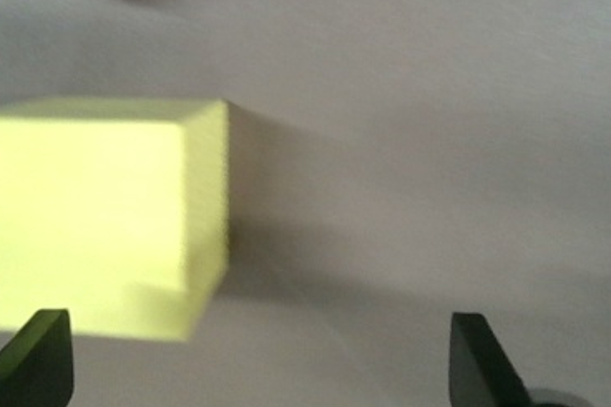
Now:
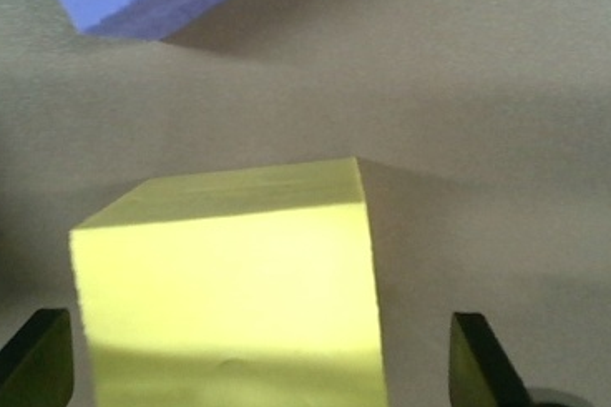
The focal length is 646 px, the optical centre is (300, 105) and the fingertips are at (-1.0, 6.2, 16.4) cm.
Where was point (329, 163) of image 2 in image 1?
[198, 101]
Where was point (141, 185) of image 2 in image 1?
[42, 97]
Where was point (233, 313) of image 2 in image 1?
[75, 200]
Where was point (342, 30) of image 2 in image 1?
out of view
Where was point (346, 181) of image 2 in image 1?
[187, 111]
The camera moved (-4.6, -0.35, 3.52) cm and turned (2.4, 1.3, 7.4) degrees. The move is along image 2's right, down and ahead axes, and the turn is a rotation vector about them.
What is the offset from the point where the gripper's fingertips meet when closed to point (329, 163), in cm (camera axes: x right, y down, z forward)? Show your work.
Same point in image 1: (198, 101)
Lens distortion: small
Corrected for the turn = (198, 101) rotated by (-2.4, -1.3, -7.4) degrees = (185, 142)
Parallax in x = 185 - 329 = -144 px
Pixels from centre = 185 - 300 = -115 px
Depth = (focal length * move right - pixels from centre * move ahead) / parallax = (646 * (-4.6) - (-115) * 3.52) / (-144) = (-2971.6 - (-404.8)) / (-144) = -2566.8 / (-144) = 17.8 cm
Right of the camera = (x - centre x) * depth / focal length = (329 - 300) * 17.8 / 646 = 0.8 cm
Down from the camera = (y - centre y) * depth / focal length = (163 - 105) * 17.8 / 646 = 1.6 cm
From the fingertips = (right, down, depth) - fingertips = (0.8, 1.6, 17.8) - (-1.0, 6.2, 16.4) = (1.8, -4.6, 1.4) cm
Between the fingers? no
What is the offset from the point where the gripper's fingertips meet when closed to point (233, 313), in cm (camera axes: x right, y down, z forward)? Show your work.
Same point in image 1: (75, 200)
Lens distortion: small
Corrected for the turn = (75, 200) rotated by (-2.4, -1.3, -7.4) degrees = (73, 258)
Parallax in x = 73 - 233 = -160 px
Pixels from centre = 73 - 300 = -227 px
Depth = (focal length * move right - pixels from centre * move ahead) / parallax = (646 * (-4.6) - (-227) * 3.52) / (-160) = (-2971.6 - (-799.04)) / (-160) = -2172.56 / (-160) = 13.6 cm
Right of the camera = (x - centre x) * depth / focal length = (233 - 300) * 13.6 / 646 = -1.4 cm
Down from the camera = (y - centre y) * depth / focal length = (313 - 105) * 13.6 / 646 = 4.4 cm
From the fingertips = (right, down, depth) - fingertips = (-1.4, 4.4, 13.6) - (-1.0, 6.2, 16.4) = (-0.4, -1.8, -2.8) cm
Between the fingers? no
